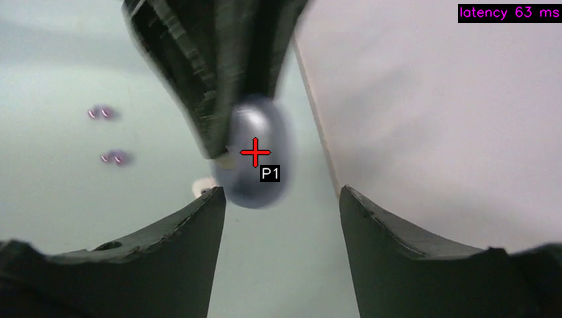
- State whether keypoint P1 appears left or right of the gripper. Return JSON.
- {"result": "left"}
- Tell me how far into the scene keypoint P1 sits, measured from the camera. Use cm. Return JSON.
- {"result_cm": 13.9}
